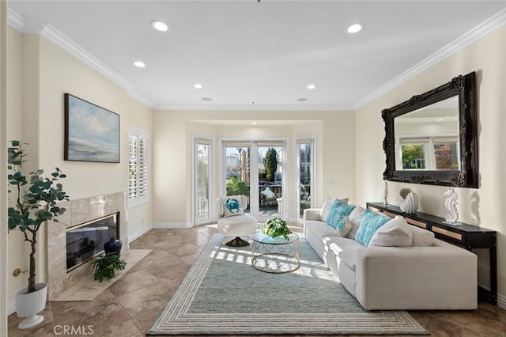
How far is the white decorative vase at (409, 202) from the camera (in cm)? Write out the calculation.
Edge pixels: (409, 188), (409, 213)
Real size ≈ 37.6 cm
Apparent size = 213 - 188 = 25 px
Focal length ≈ 230 px
Distance = focal length × real size / apparent size = 230 × 37.6 / 25 = 345.9 cm
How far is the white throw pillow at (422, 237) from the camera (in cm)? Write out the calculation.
Edge pixels: (412, 236), (434, 236)
Real size ≈ 23.4 cm
Apparent size = 434 - 412 = 22 px
Distance = focal length × real size / apparent size = 230 × 23.4 / 22 = 244.6 cm
